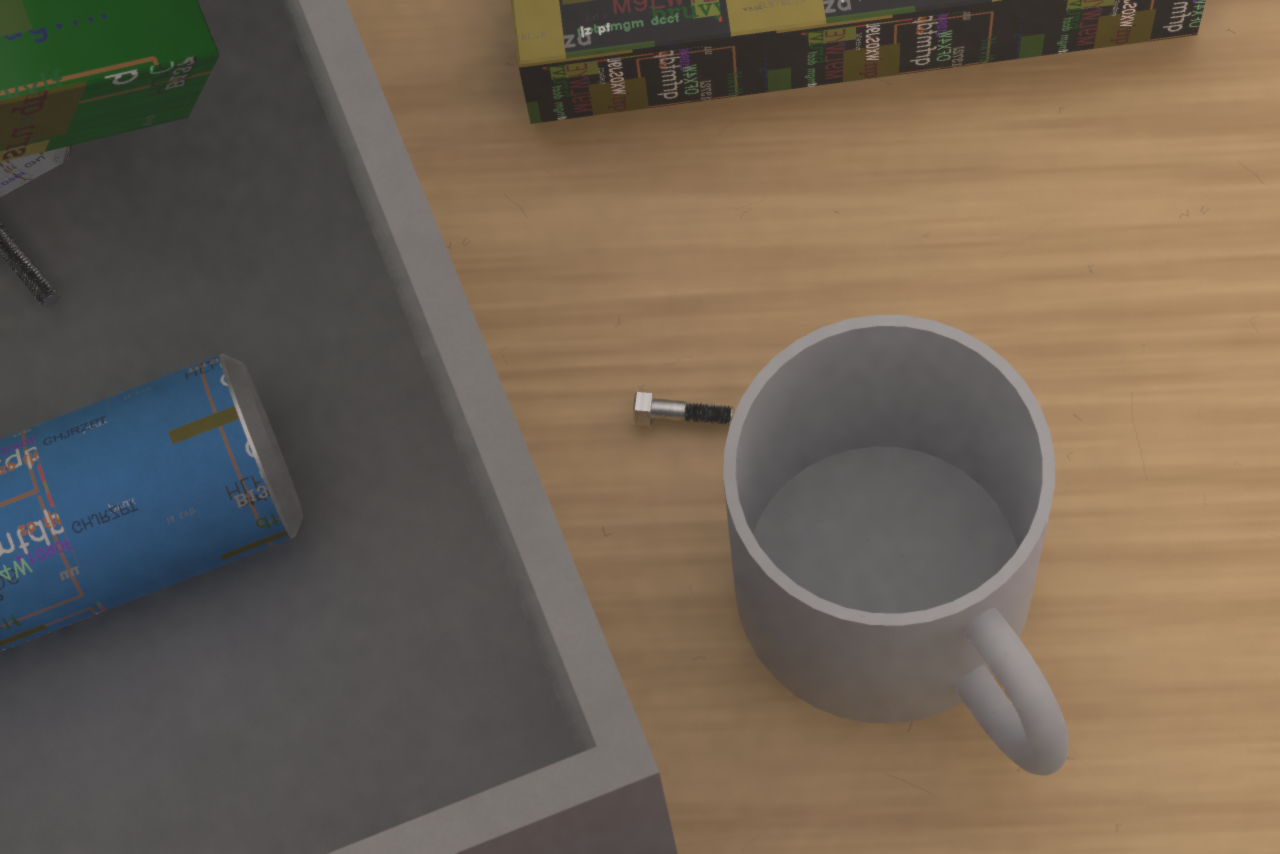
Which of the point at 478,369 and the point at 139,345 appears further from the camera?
the point at 139,345

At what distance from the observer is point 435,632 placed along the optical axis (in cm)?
79.0

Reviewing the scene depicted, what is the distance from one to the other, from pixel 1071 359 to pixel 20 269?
29.9 cm

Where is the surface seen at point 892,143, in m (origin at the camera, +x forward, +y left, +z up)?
(0.837, -0.073, 0.082)

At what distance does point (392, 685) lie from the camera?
786 mm

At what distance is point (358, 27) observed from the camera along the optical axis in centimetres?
86.2

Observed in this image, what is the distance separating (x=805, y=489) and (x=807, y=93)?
4.87 inches

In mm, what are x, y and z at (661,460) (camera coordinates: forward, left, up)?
(807, -6, -9)

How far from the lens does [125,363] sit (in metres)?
0.824

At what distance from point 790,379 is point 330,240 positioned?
16.8cm

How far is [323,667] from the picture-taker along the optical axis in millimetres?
789

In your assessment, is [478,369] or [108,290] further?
[108,290]

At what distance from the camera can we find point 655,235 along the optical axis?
832mm

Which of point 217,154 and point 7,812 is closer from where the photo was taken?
point 7,812

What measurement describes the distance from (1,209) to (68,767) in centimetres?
16.9

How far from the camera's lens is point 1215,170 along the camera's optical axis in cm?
82.8

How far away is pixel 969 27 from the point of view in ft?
2.698
